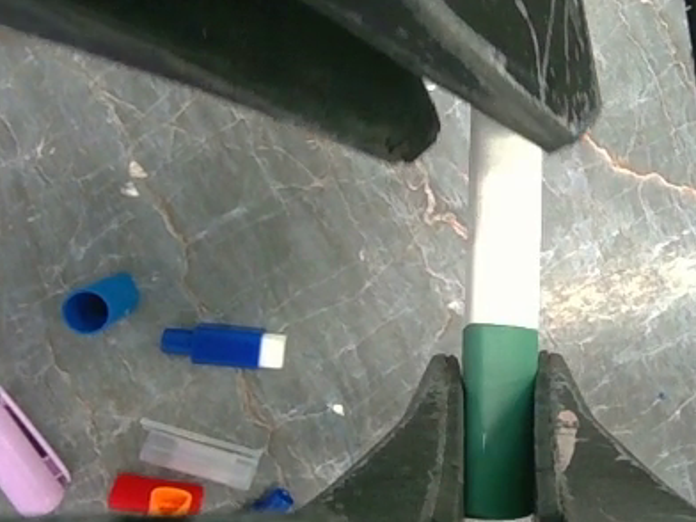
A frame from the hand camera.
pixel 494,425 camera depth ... 103 mm.
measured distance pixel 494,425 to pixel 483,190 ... 40 mm.
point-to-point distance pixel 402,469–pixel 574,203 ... 215 mm.
